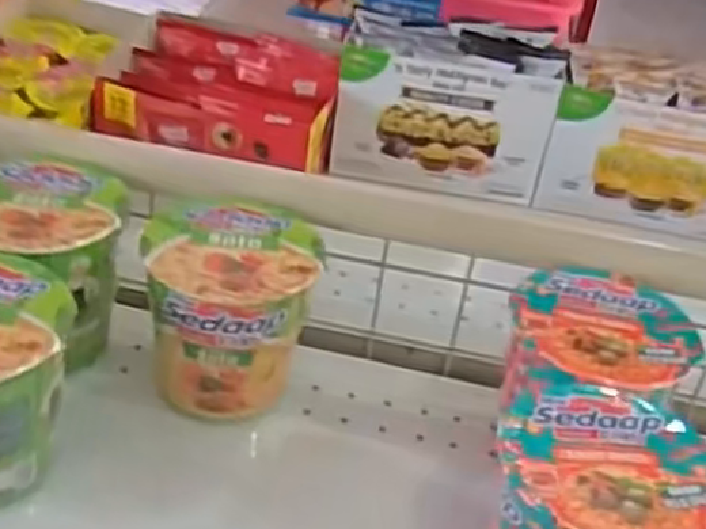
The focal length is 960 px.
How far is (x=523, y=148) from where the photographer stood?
2.698ft

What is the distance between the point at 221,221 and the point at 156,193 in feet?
0.274

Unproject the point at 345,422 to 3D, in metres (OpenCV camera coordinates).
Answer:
(-0.005, 0.103, 0.626)

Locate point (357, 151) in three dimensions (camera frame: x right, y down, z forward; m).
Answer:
(0.004, -0.097, 0.834)

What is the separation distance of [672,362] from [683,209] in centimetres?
31.1

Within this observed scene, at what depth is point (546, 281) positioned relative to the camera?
589 mm

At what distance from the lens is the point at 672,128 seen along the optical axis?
0.778m

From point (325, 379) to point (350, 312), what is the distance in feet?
0.248

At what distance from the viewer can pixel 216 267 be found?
1.802 ft

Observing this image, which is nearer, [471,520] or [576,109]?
[471,520]

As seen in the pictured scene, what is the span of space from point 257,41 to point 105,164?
288 millimetres

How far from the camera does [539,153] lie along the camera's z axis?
32.43 inches

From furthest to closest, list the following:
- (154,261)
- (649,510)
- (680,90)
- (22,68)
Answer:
(22,68)
(680,90)
(154,261)
(649,510)

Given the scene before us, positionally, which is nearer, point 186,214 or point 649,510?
point 649,510

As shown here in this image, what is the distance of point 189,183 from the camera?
0.664 metres

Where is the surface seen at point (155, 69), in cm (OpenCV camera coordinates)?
(-17.6, -17.3, 85.9)

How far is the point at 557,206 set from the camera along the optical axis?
0.847 m

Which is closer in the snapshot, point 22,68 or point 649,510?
point 649,510

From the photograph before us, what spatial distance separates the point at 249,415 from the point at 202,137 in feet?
0.864

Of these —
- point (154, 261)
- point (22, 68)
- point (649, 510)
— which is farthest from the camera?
point (22, 68)

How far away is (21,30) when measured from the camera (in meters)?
0.934

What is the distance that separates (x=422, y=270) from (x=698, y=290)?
0.177 meters

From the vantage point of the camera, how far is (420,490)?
1.926 feet
